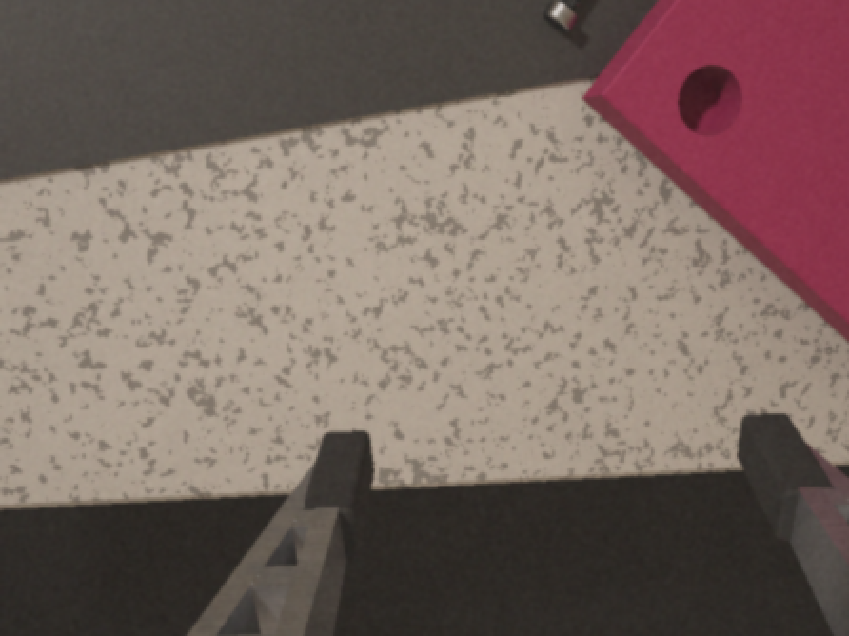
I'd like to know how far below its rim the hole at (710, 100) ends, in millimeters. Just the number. 12
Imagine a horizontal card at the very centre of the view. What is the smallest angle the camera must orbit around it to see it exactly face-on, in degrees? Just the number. 14
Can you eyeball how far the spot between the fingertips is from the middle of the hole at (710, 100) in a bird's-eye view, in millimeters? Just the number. 77
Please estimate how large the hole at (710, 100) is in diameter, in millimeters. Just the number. 16
